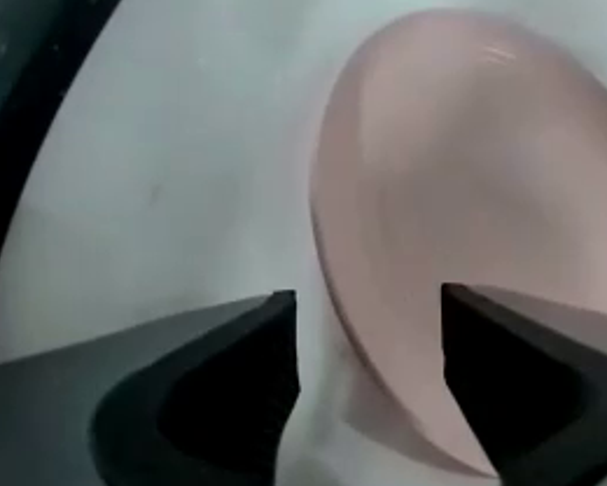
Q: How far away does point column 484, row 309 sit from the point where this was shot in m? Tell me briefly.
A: Looks like 0.084 meters.
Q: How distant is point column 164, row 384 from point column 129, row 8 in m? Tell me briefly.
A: roughly 0.080 meters
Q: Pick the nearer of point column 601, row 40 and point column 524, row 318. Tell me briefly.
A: point column 524, row 318
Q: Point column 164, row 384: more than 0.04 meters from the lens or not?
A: yes
